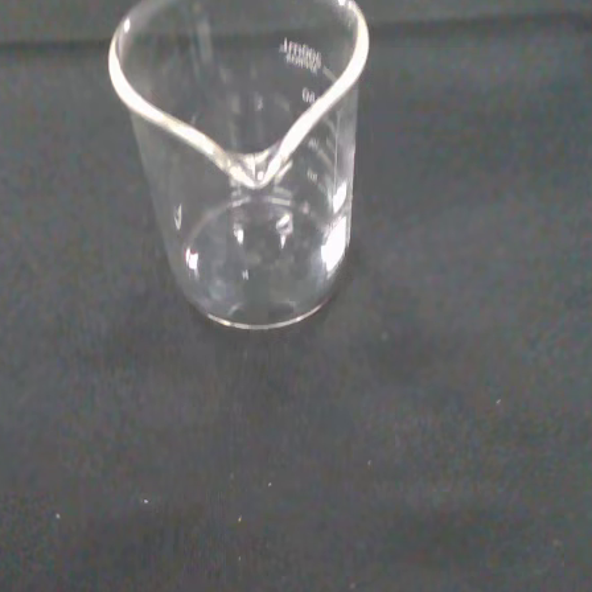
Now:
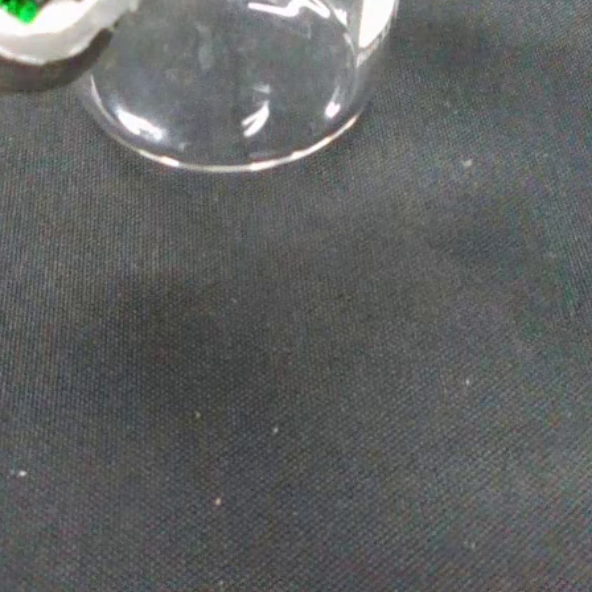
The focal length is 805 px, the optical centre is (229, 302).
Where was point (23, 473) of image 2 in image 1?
[148, 501]
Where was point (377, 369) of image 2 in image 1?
[326, 453]
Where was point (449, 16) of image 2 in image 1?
[388, 237]
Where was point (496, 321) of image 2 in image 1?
[390, 428]
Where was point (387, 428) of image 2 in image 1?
[328, 484]
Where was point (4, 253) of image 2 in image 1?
[135, 382]
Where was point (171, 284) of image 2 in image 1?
[222, 402]
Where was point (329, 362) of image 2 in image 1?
[301, 448]
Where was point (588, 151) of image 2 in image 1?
[455, 328]
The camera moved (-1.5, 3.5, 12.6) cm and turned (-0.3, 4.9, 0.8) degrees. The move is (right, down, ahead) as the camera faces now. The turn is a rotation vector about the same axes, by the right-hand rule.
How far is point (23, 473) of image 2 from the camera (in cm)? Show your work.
Match in image 1: (148, 501)
Lens distortion: small
With the camera's turn undone = (148, 501) rotated by (0.3, -4.9, -0.8) degrees = (81, 501)
Shift in x = 81 - 23 = 58 px
Pixels from centre = 81 - 229 = -148 px
Depth = (focal length · move right - pixels from centre · move ahead) / shift = (805 · (-1.5) - (-148) · 12.6) / 58 = (-1207.5 - (-1864.8)) / 58 = 657.3 / 58 = 11.3 cm
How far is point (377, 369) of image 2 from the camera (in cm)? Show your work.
Match in image 1: (326, 453)
Lens distortion: small
With the camera's turn undone = (326, 453) rotated by (0.3, -4.9, -0.8) degrees = (259, 447)
Shift in x = 259 - 377 = -118 px
Pixels from centre = 259 - 229 = 30 px
Depth = (focal length · move right - pixels from centre · move ahead) / shift = (805 · (-1.5) - 30 · 12.6) / (-118) = (-1207.5 - 378) / (-118) = -1585.5 / (-118) = 13.4 cm
